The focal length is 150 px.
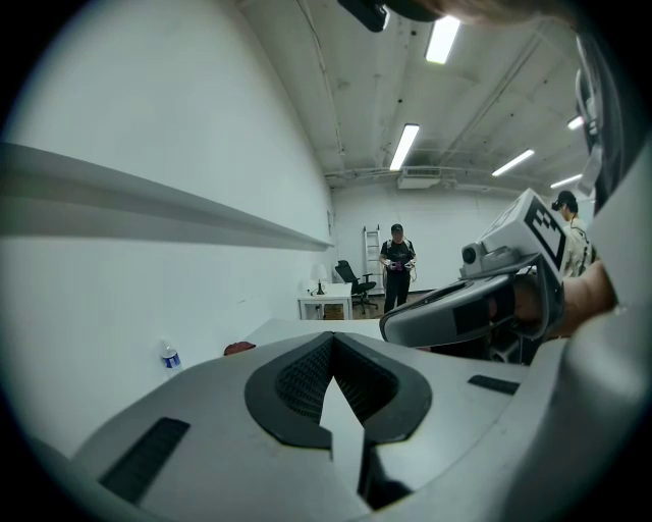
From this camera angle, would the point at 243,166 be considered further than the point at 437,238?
No

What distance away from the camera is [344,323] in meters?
0.956

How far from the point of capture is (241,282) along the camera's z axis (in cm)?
81.6

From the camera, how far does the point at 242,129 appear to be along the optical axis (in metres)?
0.578

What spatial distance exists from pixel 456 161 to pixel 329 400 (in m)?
5.067

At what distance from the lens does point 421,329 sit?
8.9 centimetres

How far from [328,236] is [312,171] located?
138.1 centimetres

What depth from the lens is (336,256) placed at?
4.208 meters

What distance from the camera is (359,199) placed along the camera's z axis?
4068 millimetres

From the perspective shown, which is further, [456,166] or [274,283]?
[456,166]

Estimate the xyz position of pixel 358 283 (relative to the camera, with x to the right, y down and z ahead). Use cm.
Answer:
(72.1, 58.8, 362.4)

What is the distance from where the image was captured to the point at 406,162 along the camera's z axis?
10.102 feet

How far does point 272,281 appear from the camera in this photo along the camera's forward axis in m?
1.163

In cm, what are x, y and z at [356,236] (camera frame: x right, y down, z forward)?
(76.1, -64.2, 410.7)

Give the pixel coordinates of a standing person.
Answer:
[396,268]

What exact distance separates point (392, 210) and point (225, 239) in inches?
162.87

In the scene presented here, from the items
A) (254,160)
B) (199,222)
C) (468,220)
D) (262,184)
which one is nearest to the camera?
(199,222)

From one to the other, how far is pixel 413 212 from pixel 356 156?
7.277 feet
